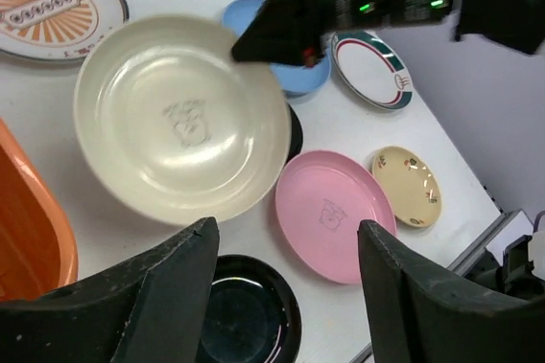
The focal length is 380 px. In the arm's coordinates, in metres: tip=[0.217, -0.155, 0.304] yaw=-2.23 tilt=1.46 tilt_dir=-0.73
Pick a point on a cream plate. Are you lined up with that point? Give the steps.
Cream plate: pixel (177, 134)
Spot straight below the gripper: (147, 339)
Gap right in the picture ≈ -0.026 m, after correcting for the viewing angle (in raw pixels, the point is right of the landing spot)
Gap up in the picture ≈ 0.169 m
Picture right, in the arm's axes = (cos(yaw), sin(yaw)) = (cos(-2.23), sin(-2.23)) = (-0.612, -0.790)
Picture up, in the arm's axes = (-sin(yaw), cos(yaw)) = (0.790, -0.612)
Move = gap right × picture right + gap up × picture up = -0.026 × (-0.612, -0.790) + 0.169 × (0.790, -0.612) = (0.149, -0.083) m
Target = tip + move = (0.217, -0.155) + (0.149, -0.083) = (0.366, -0.238) m
Distance to move = √(0.149² + (-0.083)²) = 0.171 m
Lined up (within 0.02 m)? 0.171 ≥ 0.02, so no
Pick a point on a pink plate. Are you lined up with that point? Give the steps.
Pink plate: pixel (331, 215)
Spot straight below the gripper: (147, 339)
Gap right in the picture ≈ 0.216 m
Gap up in the picture ≈ 0.188 m
Picture right, in the arm's axes = (cos(yaw), sin(yaw)) = (cos(-2.23), sin(-2.23)) = (-0.612, -0.790)
Picture up, in the arm's axes = (-sin(yaw), cos(yaw)) = (0.790, -0.612)
Move = gap right × picture right + gap up × picture up = 0.216 × (-0.612, -0.790) + 0.188 × (0.790, -0.612) = (0.016, -0.286) m
Target = tip + move = (0.217, -0.155) + (0.016, -0.286) = (0.233, -0.441) m
Distance to move = √(0.016² + (-0.286)²) = 0.286 m
Lined up (within 0.02 m)? 0.286 ≥ 0.02, so no
